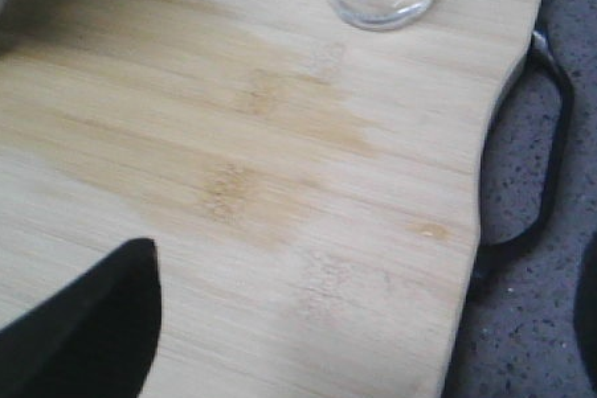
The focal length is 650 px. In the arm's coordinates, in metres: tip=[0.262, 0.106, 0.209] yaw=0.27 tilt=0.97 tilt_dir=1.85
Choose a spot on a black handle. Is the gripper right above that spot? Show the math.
Black handle: pixel (493, 257)
Going straight down, the gripper lands at: (391, 379)
Error right in the picture ≈ 0.034 m
Error up in the picture ≈ 0.035 m
Picture right, in the arm's axes = (cos(yaw), sin(yaw)) = (cos(0.27), sin(0.27)) = (0.964, 0.267)
Picture up, in the arm's axes = (-sin(yaw), cos(yaw)) = (-0.267, 0.964)
Move = error right × picture right + error up × picture up = 0.034 × (0.964, 0.267) + 0.035 × (-0.267, 0.964) = (0.023, 0.043) m
New position = tip + move = (0.262, 0.106) + (0.023, 0.043) = (0.285, 0.149) m
Length of the move = √(0.023² + 0.043²) = 0.049 m
Lined up (within 0.02 m)? 0.049 ≥ 0.02, so no
